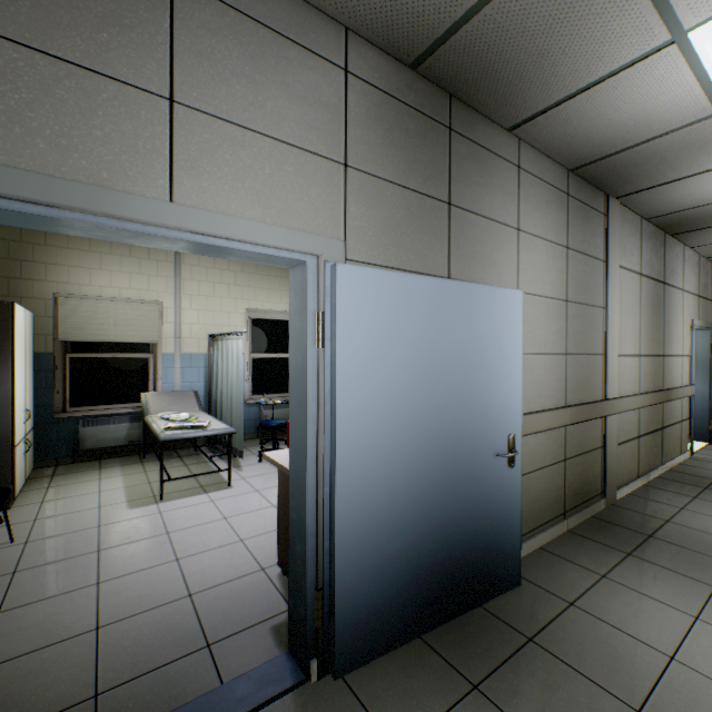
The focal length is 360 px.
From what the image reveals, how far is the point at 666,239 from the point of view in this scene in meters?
4.97

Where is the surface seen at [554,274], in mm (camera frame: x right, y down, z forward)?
(1751, -721, 3139)

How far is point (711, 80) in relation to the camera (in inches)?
85.5

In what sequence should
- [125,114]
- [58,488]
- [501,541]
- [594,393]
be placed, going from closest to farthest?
[125,114], [501,541], [594,393], [58,488]

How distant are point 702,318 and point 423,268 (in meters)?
6.83

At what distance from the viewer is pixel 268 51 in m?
1.61

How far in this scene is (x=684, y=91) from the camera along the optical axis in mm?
2264

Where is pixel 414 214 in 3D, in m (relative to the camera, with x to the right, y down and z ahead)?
(0.35, -0.85, 2.14)

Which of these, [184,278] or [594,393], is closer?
[594,393]

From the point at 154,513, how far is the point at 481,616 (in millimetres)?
3117

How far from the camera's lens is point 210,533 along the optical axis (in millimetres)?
3182

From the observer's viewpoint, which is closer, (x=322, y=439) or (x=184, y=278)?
(x=322, y=439)

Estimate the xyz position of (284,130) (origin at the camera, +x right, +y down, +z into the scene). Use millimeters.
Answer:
(-334, -1049, 1657)

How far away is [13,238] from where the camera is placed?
4773 millimetres

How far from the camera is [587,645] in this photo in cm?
198

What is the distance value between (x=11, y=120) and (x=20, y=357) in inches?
151

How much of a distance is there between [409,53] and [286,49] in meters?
0.75

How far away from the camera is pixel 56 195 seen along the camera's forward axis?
117cm

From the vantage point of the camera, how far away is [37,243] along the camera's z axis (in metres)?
4.91

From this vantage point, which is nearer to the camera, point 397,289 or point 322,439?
point 322,439

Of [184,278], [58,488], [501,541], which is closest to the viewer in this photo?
[501,541]

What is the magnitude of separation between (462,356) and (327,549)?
50.8 inches

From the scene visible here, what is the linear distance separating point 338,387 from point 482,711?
1.60m
